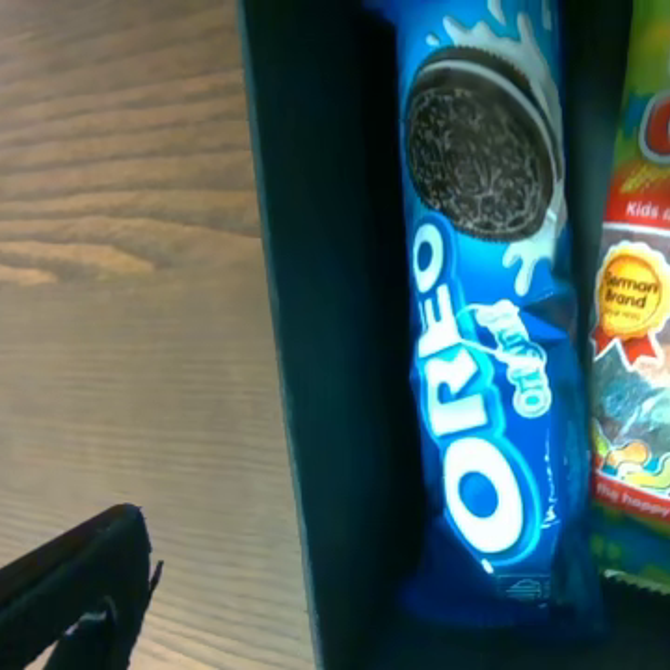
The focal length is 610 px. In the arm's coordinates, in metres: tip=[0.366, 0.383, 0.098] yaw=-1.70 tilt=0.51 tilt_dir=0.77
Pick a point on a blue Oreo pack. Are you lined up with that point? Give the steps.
Blue Oreo pack: at (488, 335)
Going straight down, the gripper lands at: (517, 443)
Gap right in the picture: about -0.008 m
Gap up in the picture: about 0.027 m
Picture right, in the arm's axes = (cos(yaw), sin(yaw)) = (cos(-1.70), sin(-1.70)) = (-0.129, -0.992)
Picture up, in the arm's axes = (-sin(yaw), cos(yaw)) = (0.992, -0.129)
Move = gap right * picture right + gap up * picture up = -0.008 * (-0.129, -0.992) + 0.027 * (0.992, -0.129) = (0.028, 0.004) m
New position = tip + move = (0.366, 0.383) + (0.028, 0.004) = (0.394, 0.387) m
Distance to move = sqrt(0.028^2 + 0.004^2) = 0.028 m
Lined up (within 0.02 m)? 0.028 >= 0.02, so no
